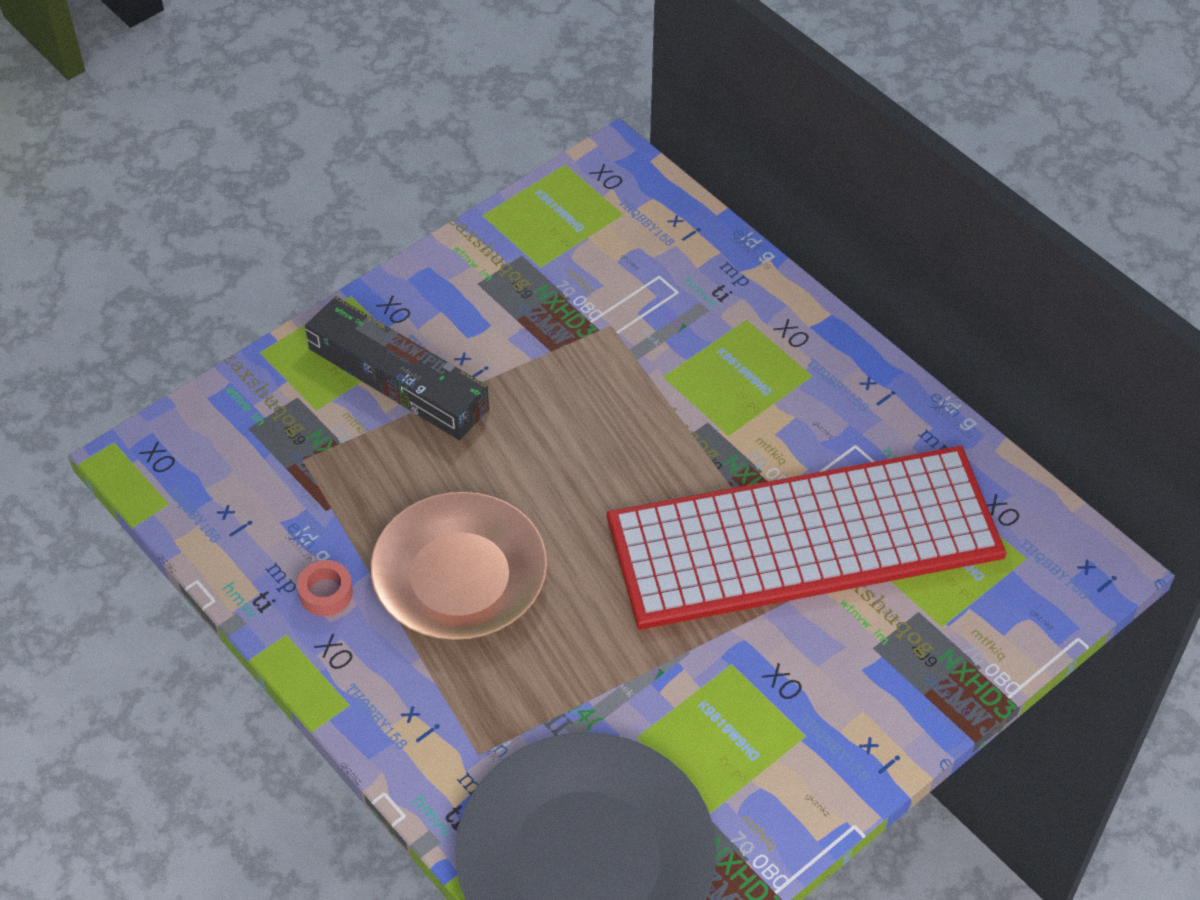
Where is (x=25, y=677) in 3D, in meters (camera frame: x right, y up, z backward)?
(-0.796, -0.315, -2.866)

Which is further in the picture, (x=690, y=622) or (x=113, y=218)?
(x=113, y=218)

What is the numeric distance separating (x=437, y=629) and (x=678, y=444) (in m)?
0.319

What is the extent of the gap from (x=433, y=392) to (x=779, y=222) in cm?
48.1

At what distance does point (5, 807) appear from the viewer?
2749 mm

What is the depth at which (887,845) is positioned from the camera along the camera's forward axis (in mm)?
2720

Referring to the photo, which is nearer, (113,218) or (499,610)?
(499,610)

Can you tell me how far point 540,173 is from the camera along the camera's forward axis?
2.261 m

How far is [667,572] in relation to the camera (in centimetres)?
193.6

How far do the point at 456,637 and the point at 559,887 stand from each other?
0.257 m

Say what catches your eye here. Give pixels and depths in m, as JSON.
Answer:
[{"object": "box", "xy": [398, 367], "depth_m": 2.048}, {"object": "keyboard", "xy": [802, 536], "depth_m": 1.958}]

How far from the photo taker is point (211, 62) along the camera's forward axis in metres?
3.592

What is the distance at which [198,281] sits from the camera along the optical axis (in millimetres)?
3295

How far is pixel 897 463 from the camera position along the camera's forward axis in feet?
6.592

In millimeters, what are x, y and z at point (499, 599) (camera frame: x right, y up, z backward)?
(-94, -140, -1930)

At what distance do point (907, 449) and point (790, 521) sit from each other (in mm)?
158

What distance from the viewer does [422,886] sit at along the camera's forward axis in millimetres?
2683

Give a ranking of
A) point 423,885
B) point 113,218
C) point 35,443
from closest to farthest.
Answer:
point 423,885 < point 35,443 < point 113,218
